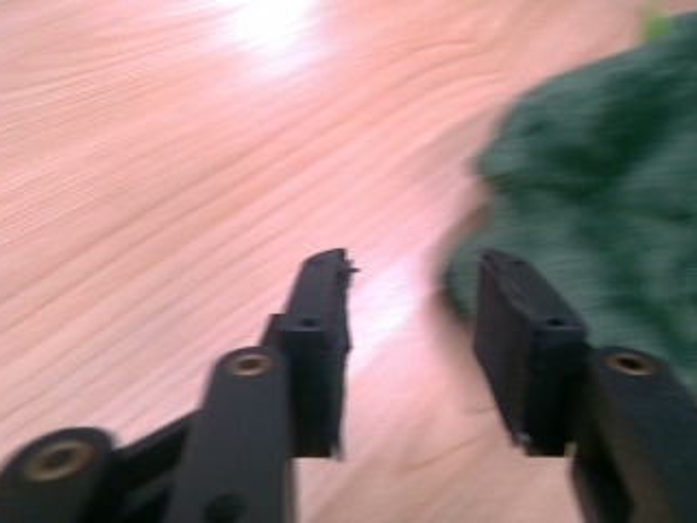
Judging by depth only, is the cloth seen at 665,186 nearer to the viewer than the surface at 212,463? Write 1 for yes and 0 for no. 0
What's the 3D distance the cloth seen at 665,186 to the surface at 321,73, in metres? 0.154 metres
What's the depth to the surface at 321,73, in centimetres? 22.7 centimetres
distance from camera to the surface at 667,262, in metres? 0.146 metres
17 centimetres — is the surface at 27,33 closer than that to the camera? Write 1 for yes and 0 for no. 0
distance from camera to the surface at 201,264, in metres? 0.177 metres
